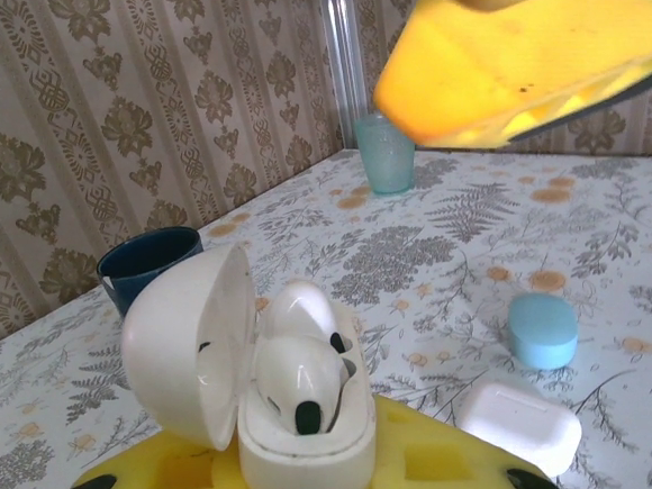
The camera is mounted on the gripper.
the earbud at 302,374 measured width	0.5 inches.
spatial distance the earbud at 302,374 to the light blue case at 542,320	11.0 inches.
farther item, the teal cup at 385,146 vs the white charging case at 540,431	The teal cup.
